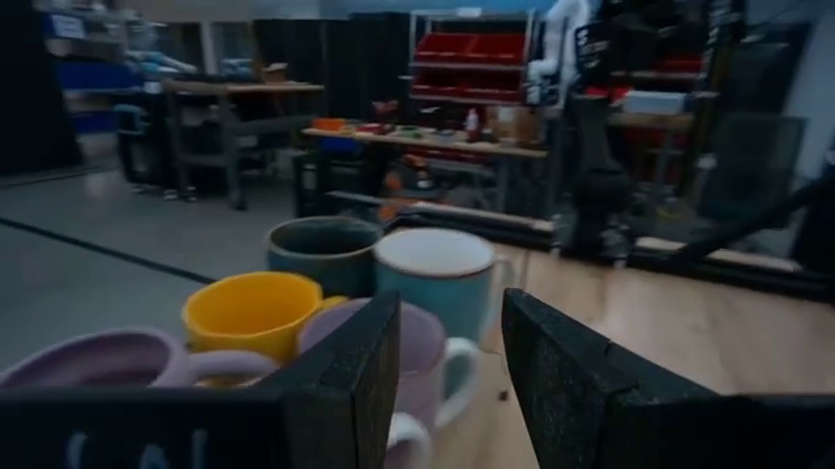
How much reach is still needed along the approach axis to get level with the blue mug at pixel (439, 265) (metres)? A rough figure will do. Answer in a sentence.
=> The gripper's remaining advance to be level with the blue mug at pixel (439, 265) is 0.19 m.
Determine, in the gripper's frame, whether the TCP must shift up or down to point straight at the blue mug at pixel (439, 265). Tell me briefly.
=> It's down.
